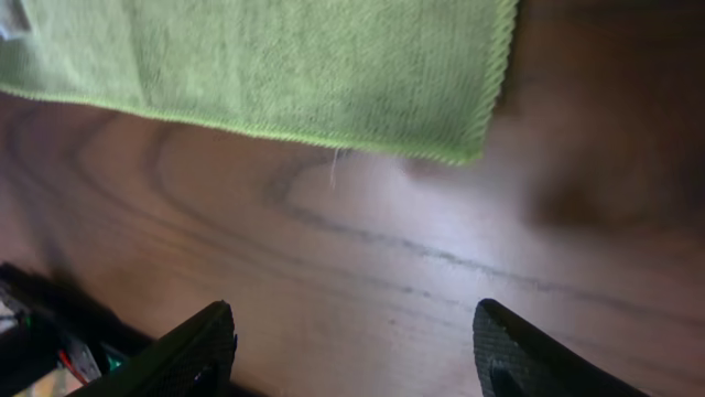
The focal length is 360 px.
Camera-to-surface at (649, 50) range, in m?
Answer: 0.080
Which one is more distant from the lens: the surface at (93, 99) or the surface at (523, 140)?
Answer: surface at (93, 99)
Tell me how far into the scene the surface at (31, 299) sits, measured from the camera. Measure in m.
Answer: 0.393
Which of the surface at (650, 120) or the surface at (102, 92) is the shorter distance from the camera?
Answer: surface at (650, 120)
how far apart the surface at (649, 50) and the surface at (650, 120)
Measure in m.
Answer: 0.016
